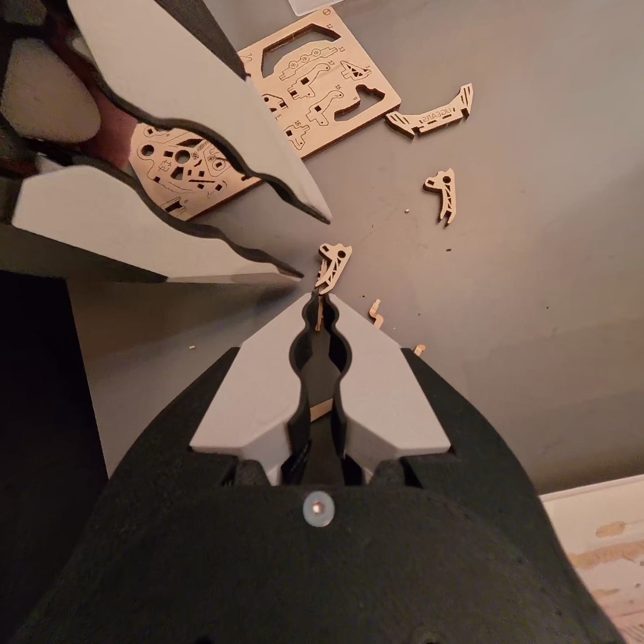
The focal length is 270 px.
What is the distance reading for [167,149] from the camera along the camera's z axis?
171 mm

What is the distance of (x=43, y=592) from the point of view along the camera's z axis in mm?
135

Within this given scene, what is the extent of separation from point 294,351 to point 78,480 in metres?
0.150

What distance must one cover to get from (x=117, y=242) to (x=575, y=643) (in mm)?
134

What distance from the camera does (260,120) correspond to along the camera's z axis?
0.094 m

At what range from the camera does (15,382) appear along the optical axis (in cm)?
15.3

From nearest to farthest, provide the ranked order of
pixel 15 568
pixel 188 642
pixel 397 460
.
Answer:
pixel 188 642 < pixel 397 460 < pixel 15 568

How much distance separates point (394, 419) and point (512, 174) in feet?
0.584

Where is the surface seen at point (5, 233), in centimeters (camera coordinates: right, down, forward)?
(-8.8, -2.5, 7.5)

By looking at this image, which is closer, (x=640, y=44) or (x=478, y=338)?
(x=478, y=338)

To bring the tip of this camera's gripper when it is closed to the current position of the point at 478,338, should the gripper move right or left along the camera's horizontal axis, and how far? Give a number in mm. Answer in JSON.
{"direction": "right", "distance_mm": 87}

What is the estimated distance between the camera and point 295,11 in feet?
0.612

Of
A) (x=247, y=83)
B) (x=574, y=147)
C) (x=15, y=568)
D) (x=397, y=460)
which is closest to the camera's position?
(x=397, y=460)

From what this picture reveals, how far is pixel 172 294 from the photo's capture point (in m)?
0.159

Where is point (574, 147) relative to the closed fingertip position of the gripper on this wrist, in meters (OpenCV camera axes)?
(0.155, -0.093, 0.014)

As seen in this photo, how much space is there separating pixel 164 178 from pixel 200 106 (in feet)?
0.346

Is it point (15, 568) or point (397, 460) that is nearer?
point (397, 460)

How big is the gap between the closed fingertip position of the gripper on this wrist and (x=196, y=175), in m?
0.110

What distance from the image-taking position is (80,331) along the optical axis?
0.157 m

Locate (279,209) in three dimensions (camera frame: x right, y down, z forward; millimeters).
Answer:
(-26, -69, 166)

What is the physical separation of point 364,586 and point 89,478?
0.173m

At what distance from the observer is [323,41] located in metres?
0.180

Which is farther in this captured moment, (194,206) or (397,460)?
(194,206)

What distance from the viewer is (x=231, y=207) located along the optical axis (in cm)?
16.7

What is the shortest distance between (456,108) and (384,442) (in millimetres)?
204

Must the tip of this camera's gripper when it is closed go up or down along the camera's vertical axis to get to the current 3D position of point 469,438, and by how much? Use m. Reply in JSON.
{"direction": "down", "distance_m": 0.043}

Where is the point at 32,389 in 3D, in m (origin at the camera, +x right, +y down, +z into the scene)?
(-0.163, 0.038, 0.152)
